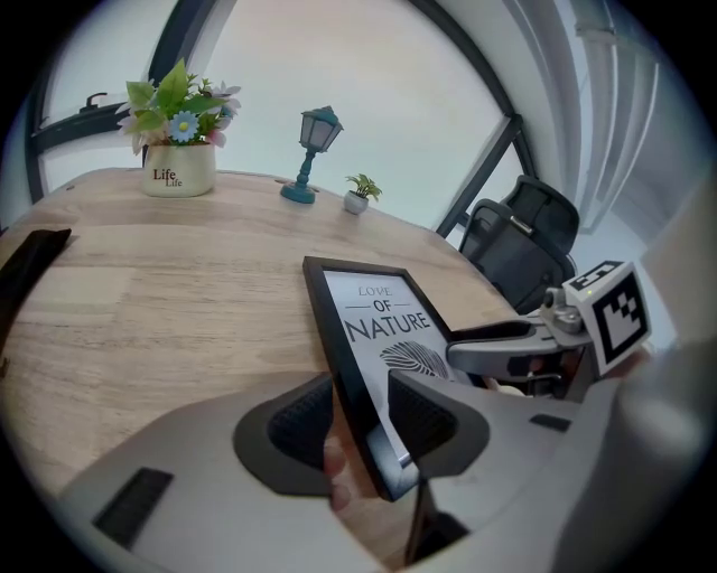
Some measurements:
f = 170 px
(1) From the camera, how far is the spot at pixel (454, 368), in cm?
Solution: 15.0 cm
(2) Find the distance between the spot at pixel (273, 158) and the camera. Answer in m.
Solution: 0.553 m
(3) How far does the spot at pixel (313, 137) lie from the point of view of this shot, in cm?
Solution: 22.9 cm
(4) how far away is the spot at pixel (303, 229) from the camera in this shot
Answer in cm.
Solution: 23.0 cm
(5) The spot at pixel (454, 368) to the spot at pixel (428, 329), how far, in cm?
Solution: 5.0 cm
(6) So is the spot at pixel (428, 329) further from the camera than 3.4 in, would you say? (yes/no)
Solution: Yes
